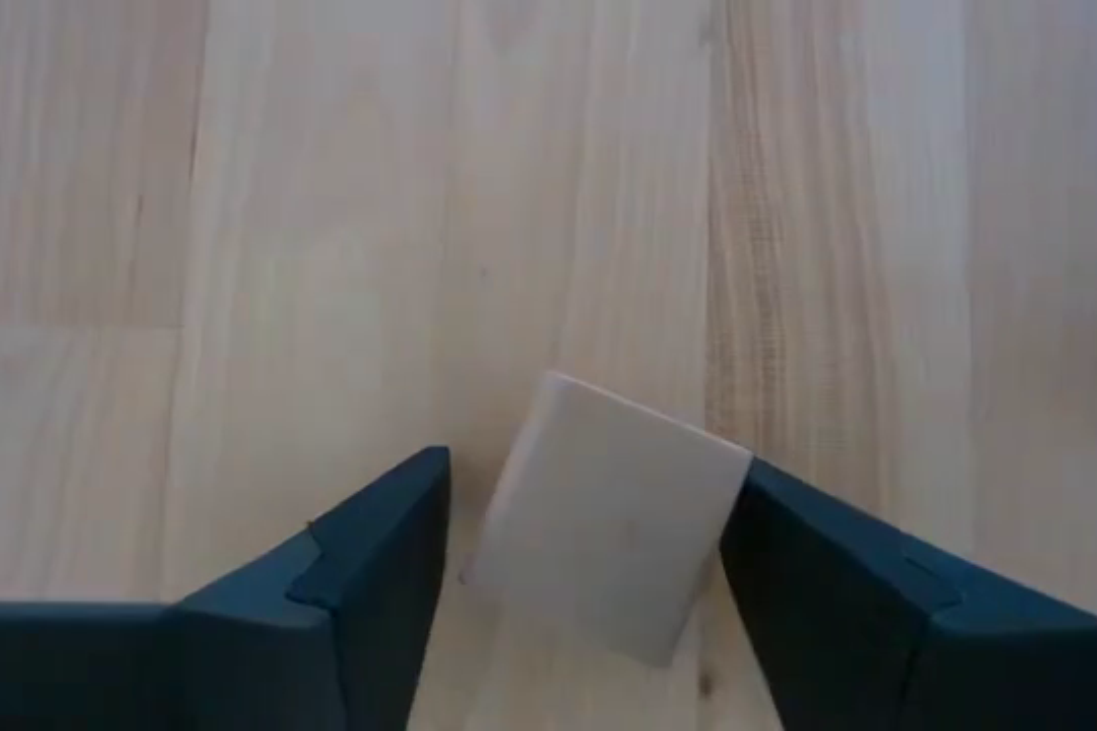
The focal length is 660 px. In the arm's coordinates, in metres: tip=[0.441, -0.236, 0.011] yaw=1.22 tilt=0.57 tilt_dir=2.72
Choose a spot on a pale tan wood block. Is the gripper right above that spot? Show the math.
Pale tan wood block: pixel (602, 524)
Spot straight below the gripper: (576, 485)
Gap right in the picture ≈ 0.001 m
Gap up in the picture ≈ -0.006 m
Picture right, in the arm's axes = (cos(yaw), sin(yaw)) = (cos(1.22), sin(1.22)) = (0.344, 0.939)
Picture up, in the arm's axes = (-sin(yaw), cos(yaw)) = (-0.939, 0.344)
Move = gap right × picture right + gap up × picture up = 0.001 × (0.344, 0.939) + (-0.006) × (-0.939, 0.344) = (0.006, -0.001) m
New position = tip + move = (0.441, -0.236) + (0.006, -0.001) = (0.447, -0.237) m
Distance to move = √(0.006² + (-0.001)²) = 0.006 m
Lined up (within 0.02 m)? 0.006 < 0.02, so yes
